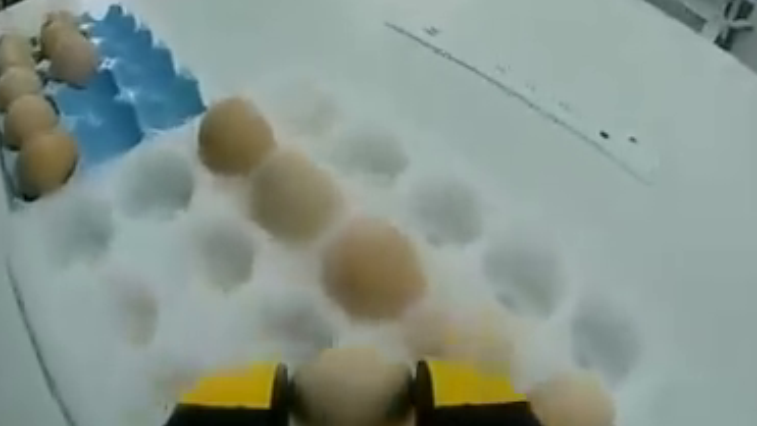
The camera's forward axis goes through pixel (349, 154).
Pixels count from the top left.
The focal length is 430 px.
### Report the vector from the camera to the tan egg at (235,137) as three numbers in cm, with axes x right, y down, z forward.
(-5.4, -1.1, 19.4)

